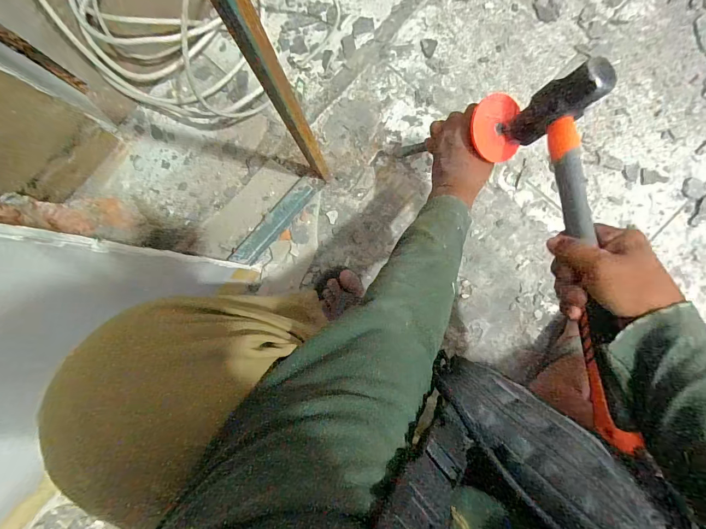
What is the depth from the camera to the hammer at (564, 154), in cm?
34.2
